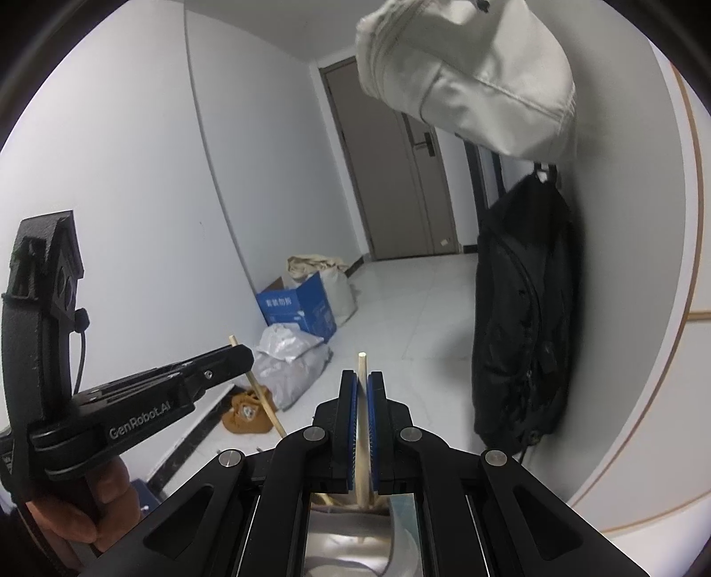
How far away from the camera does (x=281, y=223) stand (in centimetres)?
160.4

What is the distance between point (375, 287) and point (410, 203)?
2.779ft

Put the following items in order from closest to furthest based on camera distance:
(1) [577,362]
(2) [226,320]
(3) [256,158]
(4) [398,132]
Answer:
(1) [577,362] → (2) [226,320] → (3) [256,158] → (4) [398,132]

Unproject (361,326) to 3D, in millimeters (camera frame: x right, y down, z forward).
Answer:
(-9, 105, 1587)

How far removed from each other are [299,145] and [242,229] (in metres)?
0.918

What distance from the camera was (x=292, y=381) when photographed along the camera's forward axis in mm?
1113

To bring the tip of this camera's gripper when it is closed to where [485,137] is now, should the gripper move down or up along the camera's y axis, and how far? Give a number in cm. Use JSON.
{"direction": "up", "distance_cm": 19.5}

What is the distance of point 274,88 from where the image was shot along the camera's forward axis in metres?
1.436

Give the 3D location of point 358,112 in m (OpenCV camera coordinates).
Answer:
(-0.045, -1.706, 1.946)

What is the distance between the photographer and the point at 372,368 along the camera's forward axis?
1.223m

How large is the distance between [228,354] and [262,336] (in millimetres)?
1266

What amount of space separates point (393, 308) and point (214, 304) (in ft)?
3.416

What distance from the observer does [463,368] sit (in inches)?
41.89

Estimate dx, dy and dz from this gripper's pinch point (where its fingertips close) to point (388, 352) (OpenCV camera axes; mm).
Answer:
(119, 176, 1171)

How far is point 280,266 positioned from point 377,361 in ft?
2.704

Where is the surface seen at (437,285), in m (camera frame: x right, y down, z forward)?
(0.508, -0.159, 1.834)

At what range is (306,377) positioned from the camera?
1172 mm

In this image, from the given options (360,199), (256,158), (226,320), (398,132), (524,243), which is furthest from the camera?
(360,199)

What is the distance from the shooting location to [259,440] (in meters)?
0.952

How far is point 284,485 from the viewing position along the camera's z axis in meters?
0.056

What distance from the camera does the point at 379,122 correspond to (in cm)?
194.3

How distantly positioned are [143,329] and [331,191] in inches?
70.90

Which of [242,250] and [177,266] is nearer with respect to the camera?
[177,266]

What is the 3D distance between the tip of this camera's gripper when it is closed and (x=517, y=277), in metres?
0.233

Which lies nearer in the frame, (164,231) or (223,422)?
(164,231)

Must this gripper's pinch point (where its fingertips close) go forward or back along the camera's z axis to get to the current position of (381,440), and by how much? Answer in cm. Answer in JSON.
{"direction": "back", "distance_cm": 5.1}

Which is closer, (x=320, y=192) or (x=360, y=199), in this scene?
(x=320, y=192)
